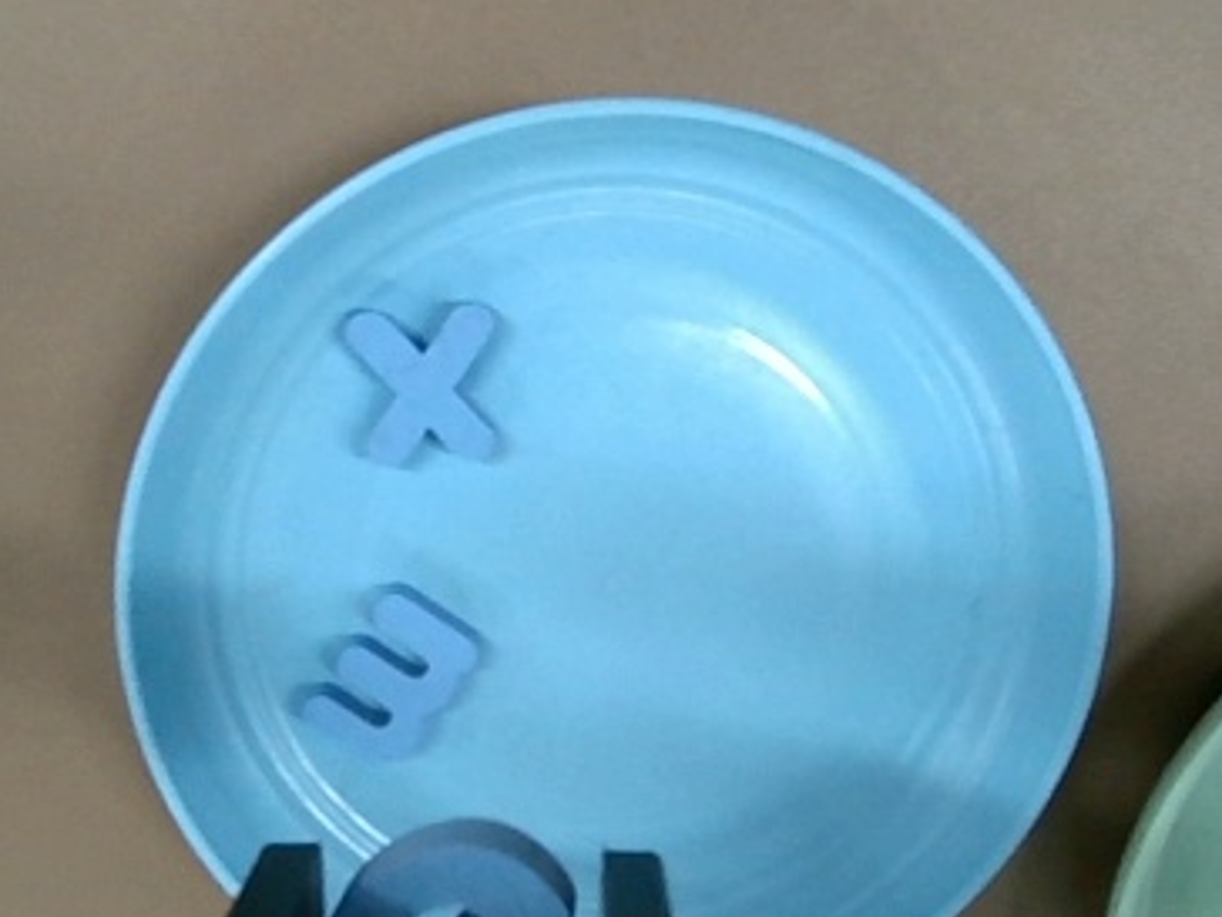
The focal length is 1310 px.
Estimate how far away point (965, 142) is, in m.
0.267
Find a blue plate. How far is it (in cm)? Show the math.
Pixel: (773, 552)
Edge pixels: (148, 427), (1104, 627)
Size in the image = sqrt((1104 - 148)^2 + (627 - 427)^2) = 977 px
Actual size: about 19.1 cm
Distance from the camera = focal length * actual size / size in the image = 1310 * 19.1 / 977 = 25.6 cm
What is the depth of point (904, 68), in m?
0.263
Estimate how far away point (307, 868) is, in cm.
15.2
